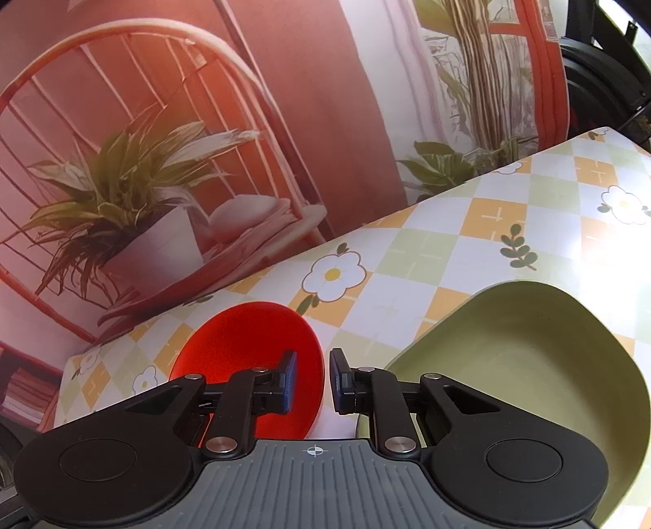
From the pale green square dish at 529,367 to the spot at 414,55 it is 34.7 cm.
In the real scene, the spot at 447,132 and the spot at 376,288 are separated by 28.1 cm, point to point.
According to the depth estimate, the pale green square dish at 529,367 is 14.1 cm from the camera.
